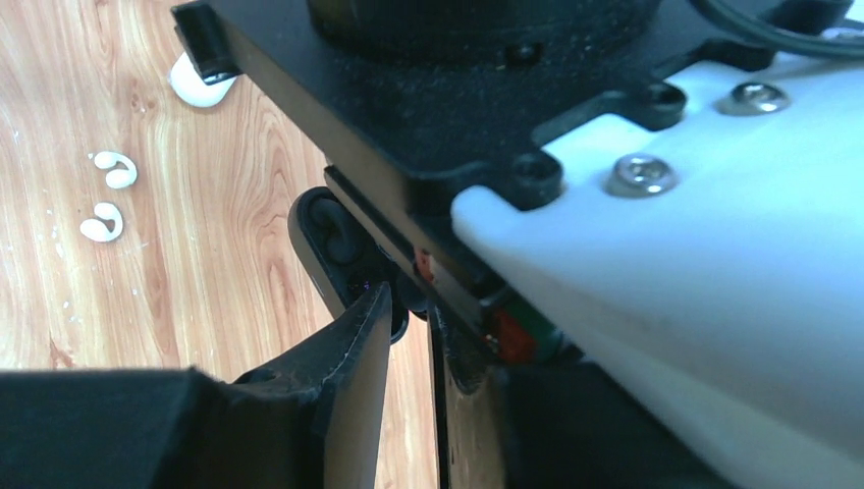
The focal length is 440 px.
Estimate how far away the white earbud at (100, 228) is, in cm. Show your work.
Physical size ~ 2.7 cm
Opposite edges: (92, 240), (116, 208)
Size in the image = sqrt((116 - 92)**2 + (240 - 208)**2) = 40 px
Depth = focal length * physical size / size in the image = 440 * 2.7 / 40 = 29.7 cm
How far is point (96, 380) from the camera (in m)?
0.034
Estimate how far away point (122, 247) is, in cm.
32.5
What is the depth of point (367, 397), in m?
0.098
